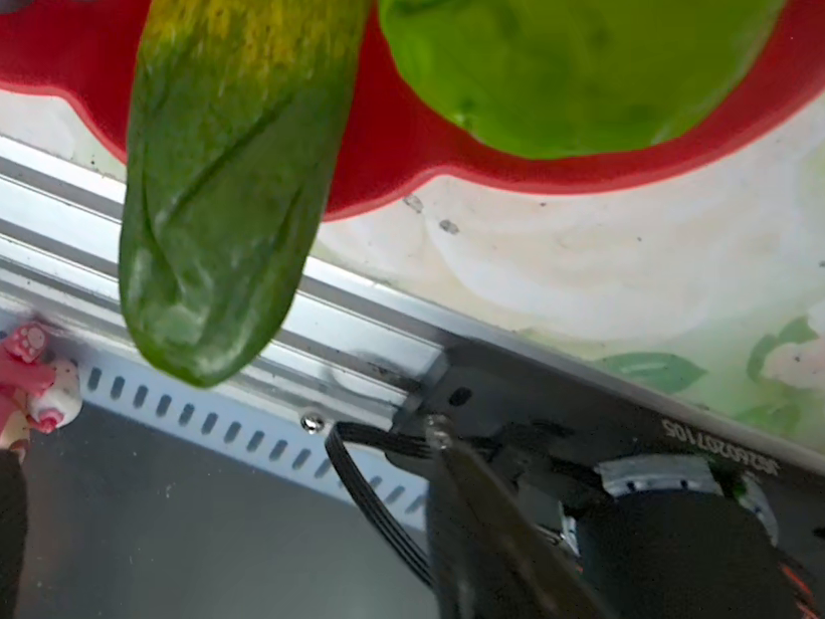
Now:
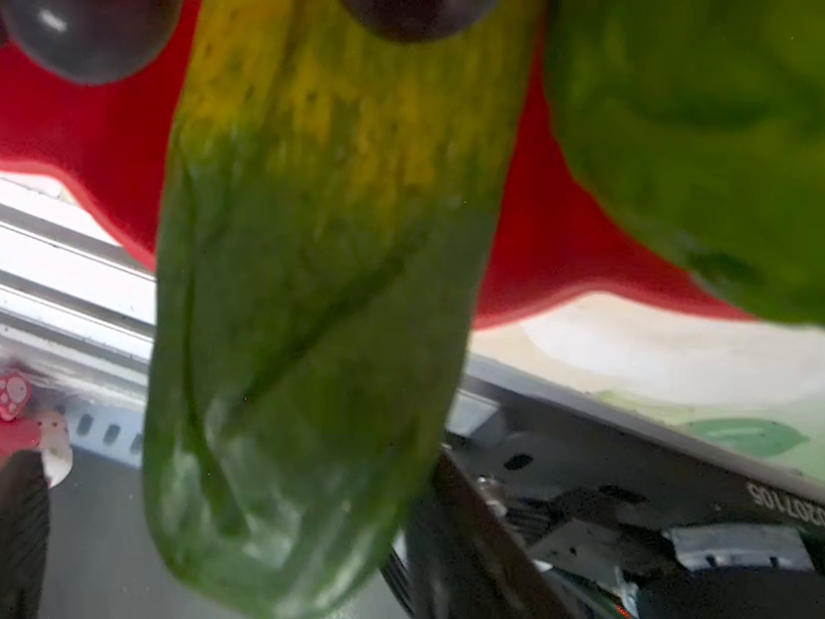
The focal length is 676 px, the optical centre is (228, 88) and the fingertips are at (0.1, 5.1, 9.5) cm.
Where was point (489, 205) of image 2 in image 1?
[335, 80]
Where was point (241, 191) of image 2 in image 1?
[176, 73]
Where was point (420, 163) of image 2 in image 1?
[284, 49]
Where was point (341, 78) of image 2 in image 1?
[236, 0]
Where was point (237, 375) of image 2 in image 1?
[173, 188]
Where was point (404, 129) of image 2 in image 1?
[274, 29]
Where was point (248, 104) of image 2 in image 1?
[181, 20]
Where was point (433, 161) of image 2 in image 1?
[293, 48]
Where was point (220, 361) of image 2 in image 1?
[163, 181]
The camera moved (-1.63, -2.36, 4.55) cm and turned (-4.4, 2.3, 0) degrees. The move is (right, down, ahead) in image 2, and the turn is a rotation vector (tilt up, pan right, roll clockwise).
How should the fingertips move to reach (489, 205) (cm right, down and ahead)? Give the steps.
Match in image 1: (335, 80)
Lens distortion: small
With the camera's turn undone = (335, 80) rotated by (4.4, -2.3, 0) degrees = (308, 28)
Disparity in x = 308 - 489 = -181 px
Pixels from centre = 308 - 228 = 80 px
Depth = (focal length * move right - pixels from centre * move ahead) / disparity = (676 * (-1.63) - 80 * 4.55) / (-181) = (-1101.88 - 364) / (-181) = -1465.88 / (-181) = 8.1 cm
Right of the camera = (x - centre x) * depth / focal length = (489 - 228) * 8.1 / 676 = 3.1 cm
Down from the camera = (y - centre y) * depth / focal length = (205 - 88) * 8.1 / 676 = 1.4 cm
From the fingertips = (right, down, depth) - fingertips = (3.1, 1.4, 8.1) - (0.1, 5.1, 9.5) = (3.0, -3.7, -1.4) cm
Between the fingers? no
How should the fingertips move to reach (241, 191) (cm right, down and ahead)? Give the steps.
Match in image 1: (176, 73)
Lens distortion: small
With the camera's turn undone = (176, 73) rotated by (4.4, -2.3, 0) degrees = (148, 21)
Disparity in y = 21 - 191 = -170 px
Pixels from centre = 21 - 88 = -67 px
Depth = (focal length * move down - pixels from centre * move ahead) / disparity = (676 * (-2.36) - (-67) * 4.55) / (-170) = (-1595.36 - (-304.85)) / (-170) = -1290.51 / (-170) = 7.6 cm
Right of the camera = (x - centre x) * depth / focal length = (241 - 228) * 7.6 / 676 = 0.1 cm
Down from the camera = (y - centre y) * depth / focal length = (191 - 88) * 7.6 / 676 = 1.2 cm
From the fingertips = (right, down, depth) - fingertips = (0.1, 1.2, 7.6) - (0.1, 5.1, 9.5) = (0.0, -3.9, -1.9) cm
Between the fingers? no
